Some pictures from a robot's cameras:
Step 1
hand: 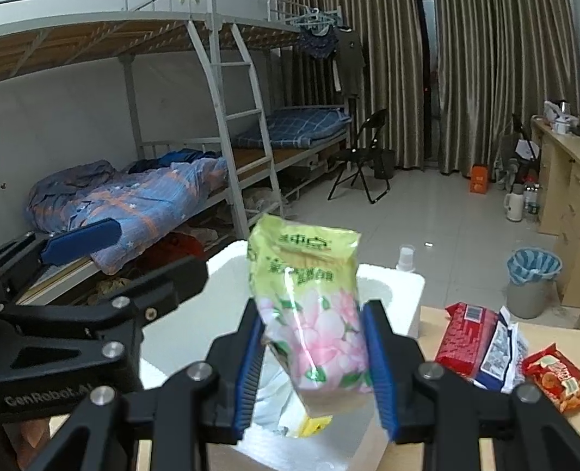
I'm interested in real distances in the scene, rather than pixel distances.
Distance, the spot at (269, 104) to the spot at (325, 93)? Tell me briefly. Looks like 0.64 m.
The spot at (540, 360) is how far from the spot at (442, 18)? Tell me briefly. I get 3.36 m.
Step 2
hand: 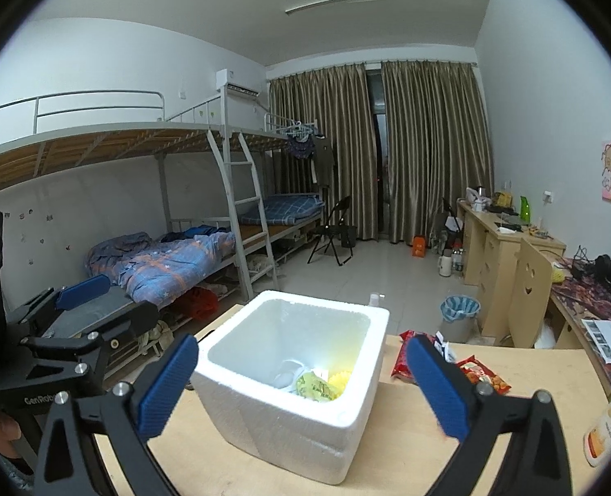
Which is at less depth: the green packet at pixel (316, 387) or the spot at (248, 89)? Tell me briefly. That would be the green packet at pixel (316, 387).
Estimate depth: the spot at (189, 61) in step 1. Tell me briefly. 2.56 m.
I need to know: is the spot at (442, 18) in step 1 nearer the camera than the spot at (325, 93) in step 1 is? Yes.
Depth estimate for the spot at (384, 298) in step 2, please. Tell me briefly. That's 2.02 m.
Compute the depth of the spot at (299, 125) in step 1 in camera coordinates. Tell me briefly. Around 3.09 m.
